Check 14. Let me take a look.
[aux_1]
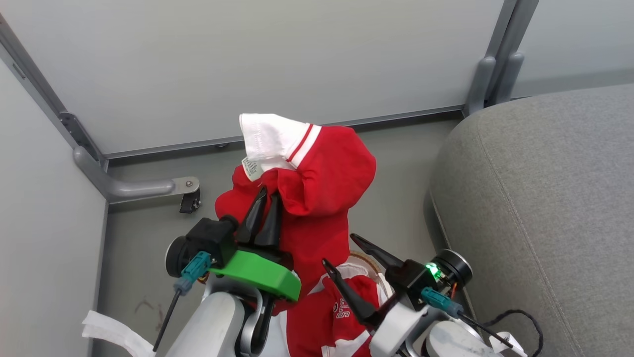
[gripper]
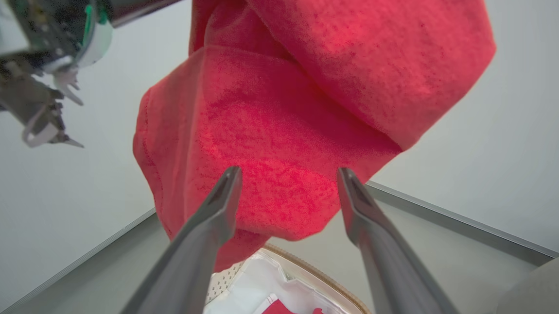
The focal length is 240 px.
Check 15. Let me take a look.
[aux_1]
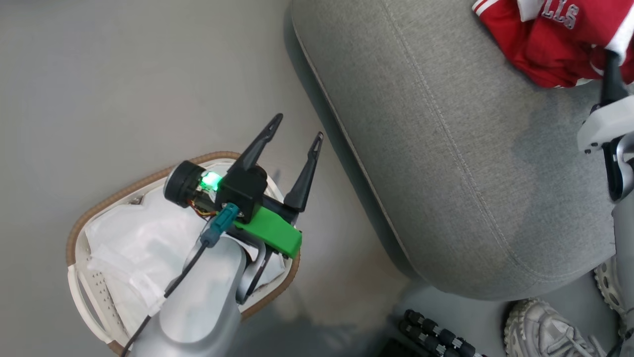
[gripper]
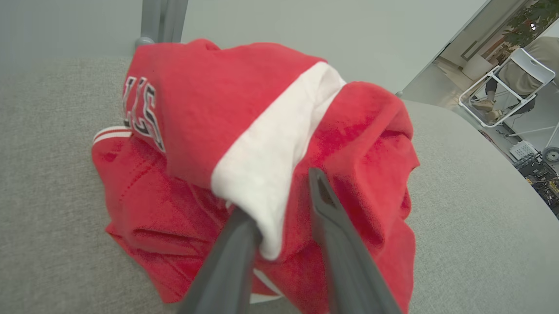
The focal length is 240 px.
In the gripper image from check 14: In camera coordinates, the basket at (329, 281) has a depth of 39.7 centimeters.
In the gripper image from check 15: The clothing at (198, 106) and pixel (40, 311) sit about 14.0 centimeters from each other.
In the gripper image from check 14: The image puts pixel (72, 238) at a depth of 47.6 centimeters.
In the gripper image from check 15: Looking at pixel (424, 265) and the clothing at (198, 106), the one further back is pixel (424, 265).
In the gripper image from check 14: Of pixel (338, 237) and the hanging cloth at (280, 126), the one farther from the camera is pixel (338, 237).
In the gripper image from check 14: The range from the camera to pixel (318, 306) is 41.6 centimeters.
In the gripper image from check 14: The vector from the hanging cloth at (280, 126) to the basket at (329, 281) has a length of 35.5 centimeters.
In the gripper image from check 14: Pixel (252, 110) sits 13.2 centimeters from the camera.
